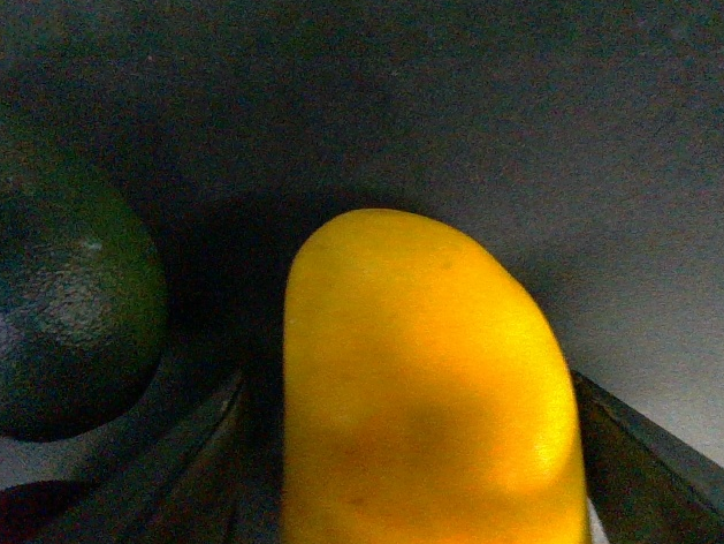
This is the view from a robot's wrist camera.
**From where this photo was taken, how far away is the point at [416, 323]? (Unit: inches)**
3.0

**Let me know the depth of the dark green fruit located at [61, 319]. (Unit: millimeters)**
82

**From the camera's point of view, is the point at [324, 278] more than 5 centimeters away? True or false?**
true

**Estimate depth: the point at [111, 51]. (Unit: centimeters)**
13.6

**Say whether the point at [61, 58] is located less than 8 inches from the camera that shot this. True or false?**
true

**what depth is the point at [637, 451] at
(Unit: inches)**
2.9

